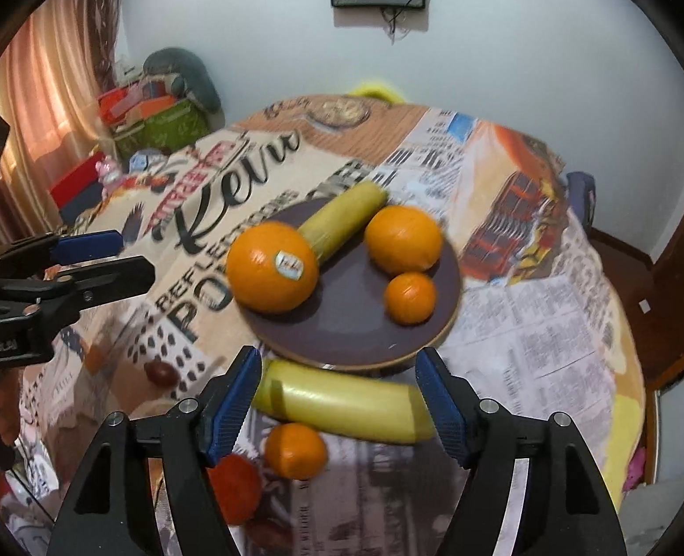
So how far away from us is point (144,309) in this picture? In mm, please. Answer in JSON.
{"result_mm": 212}
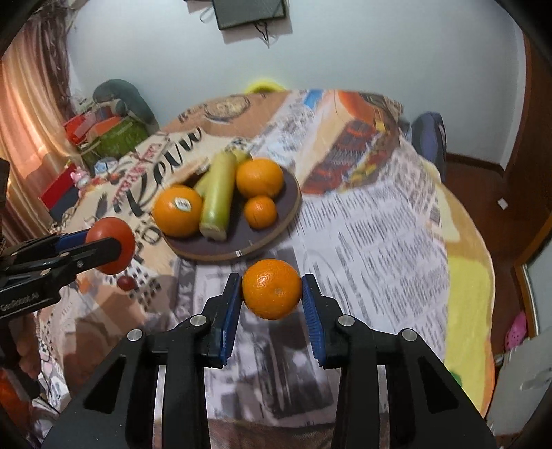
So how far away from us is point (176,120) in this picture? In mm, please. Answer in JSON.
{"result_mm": 542}
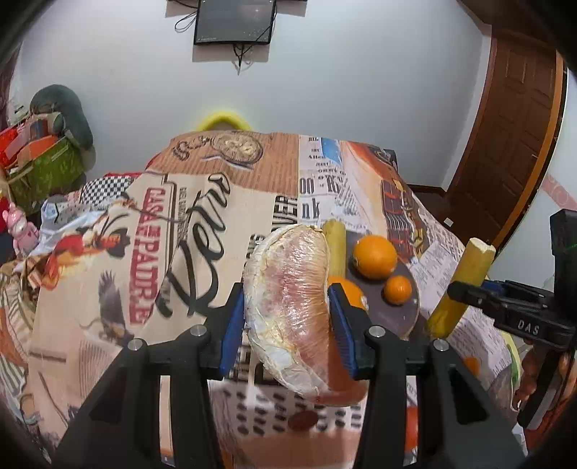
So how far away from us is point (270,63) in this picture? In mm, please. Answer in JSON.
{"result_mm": 955}
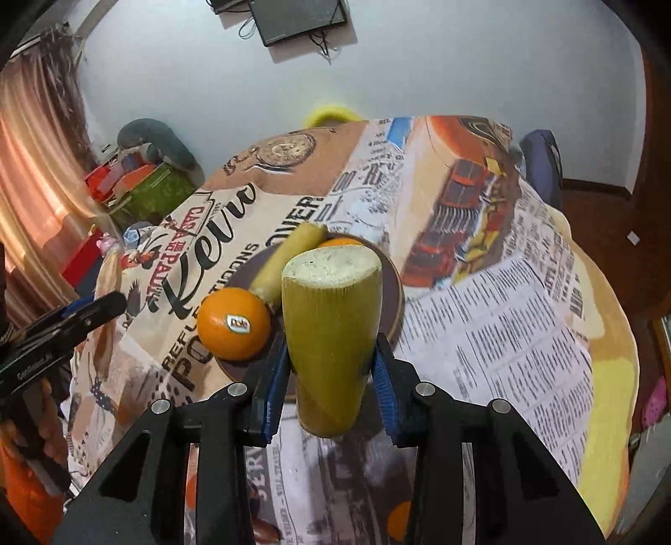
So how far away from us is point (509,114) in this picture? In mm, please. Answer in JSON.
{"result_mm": 868}
